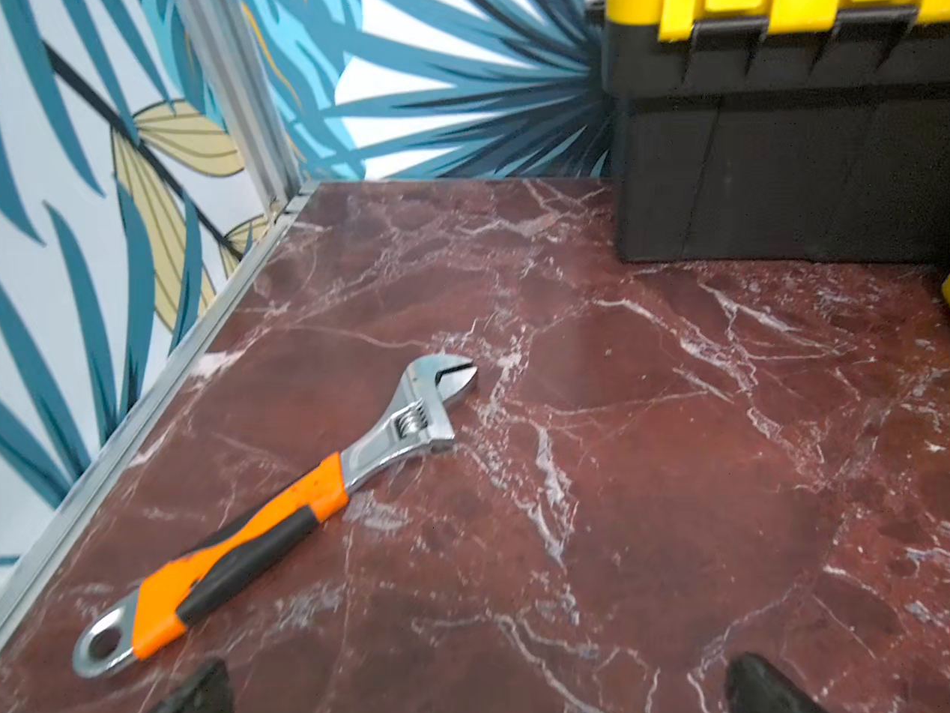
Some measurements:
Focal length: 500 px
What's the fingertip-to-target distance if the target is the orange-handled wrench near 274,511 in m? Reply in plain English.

The gap from the gripper tips to the orange-handled wrench near 274,511 is around 0.158 m.

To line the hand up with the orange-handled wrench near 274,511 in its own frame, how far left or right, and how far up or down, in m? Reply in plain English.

The in-plane displacement from the gripper axis to the orange-handled wrench near 274,511 amounts to 0.091 m left and 0.058 m down.

